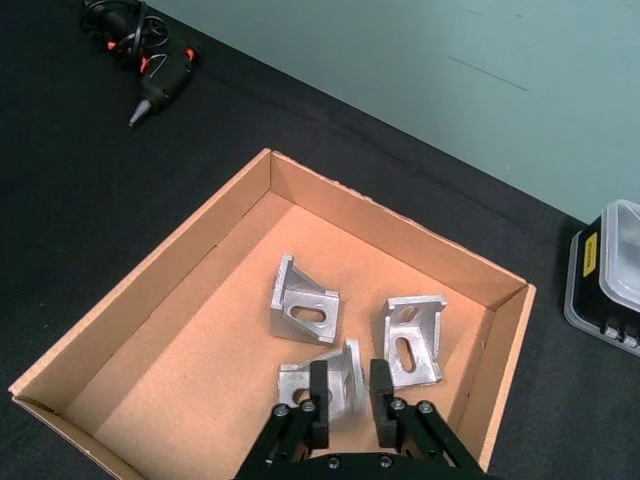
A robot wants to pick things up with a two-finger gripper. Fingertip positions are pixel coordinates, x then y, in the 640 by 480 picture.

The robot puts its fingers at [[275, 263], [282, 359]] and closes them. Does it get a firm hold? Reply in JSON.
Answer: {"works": true}

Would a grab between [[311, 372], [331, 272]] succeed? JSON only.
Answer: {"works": false, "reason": "blocked"}

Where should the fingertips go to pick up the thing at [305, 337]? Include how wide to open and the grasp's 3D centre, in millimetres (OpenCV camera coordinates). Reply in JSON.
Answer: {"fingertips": [[285, 372], [297, 253]], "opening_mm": 79, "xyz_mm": [-17, 41, 241]}

